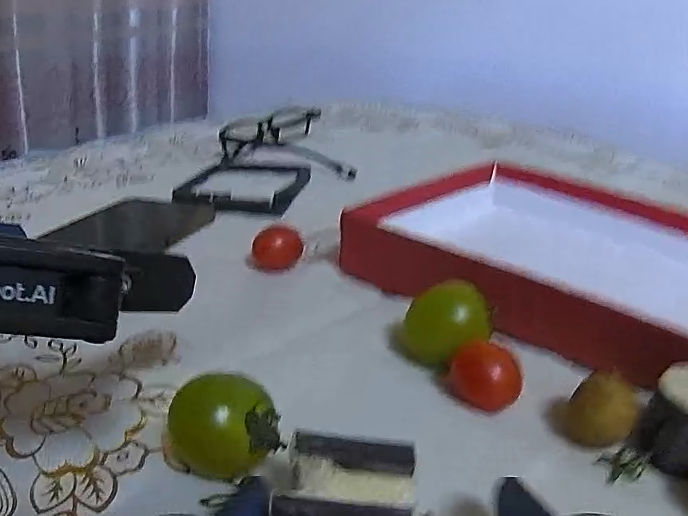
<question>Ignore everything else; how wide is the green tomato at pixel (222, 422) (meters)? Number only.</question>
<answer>0.035</answer>
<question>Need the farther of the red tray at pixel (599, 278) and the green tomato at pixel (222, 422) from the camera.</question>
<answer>red tray</answer>
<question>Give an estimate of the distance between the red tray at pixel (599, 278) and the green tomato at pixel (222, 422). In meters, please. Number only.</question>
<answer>0.246</answer>
